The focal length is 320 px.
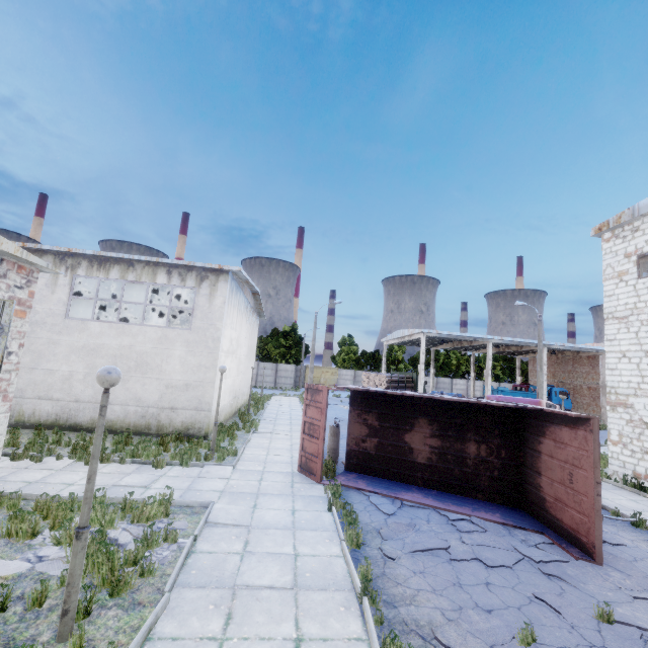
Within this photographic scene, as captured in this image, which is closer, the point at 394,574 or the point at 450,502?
the point at 394,574

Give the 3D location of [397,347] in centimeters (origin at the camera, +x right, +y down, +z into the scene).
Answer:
(1410, 457, 6222)

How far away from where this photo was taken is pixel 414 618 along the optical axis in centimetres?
502

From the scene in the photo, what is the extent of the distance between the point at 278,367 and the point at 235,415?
26.0 metres

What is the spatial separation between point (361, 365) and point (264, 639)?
189ft

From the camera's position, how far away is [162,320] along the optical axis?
101 feet

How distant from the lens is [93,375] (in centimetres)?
1457

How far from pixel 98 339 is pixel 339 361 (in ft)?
176

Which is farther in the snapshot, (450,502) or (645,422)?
(645,422)

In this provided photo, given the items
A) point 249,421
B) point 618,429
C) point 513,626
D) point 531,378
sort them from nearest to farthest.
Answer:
point 513,626 < point 618,429 < point 249,421 < point 531,378

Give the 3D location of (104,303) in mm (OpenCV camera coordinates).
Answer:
(-20582, -1949, 30422)

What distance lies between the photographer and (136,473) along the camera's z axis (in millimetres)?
10008

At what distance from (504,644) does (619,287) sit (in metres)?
15.4

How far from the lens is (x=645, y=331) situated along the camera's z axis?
510 inches

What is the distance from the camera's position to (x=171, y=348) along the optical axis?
15070 millimetres

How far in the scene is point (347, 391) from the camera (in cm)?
5612

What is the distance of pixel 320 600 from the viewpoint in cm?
522

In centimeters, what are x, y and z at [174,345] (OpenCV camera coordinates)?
(-696, 101, 1510)

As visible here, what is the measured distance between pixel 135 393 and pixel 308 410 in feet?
28.5

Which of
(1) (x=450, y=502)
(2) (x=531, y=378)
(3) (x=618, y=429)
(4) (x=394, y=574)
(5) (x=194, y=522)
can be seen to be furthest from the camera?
(2) (x=531, y=378)

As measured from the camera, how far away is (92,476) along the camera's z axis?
439 cm

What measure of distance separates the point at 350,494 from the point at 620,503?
939 centimetres
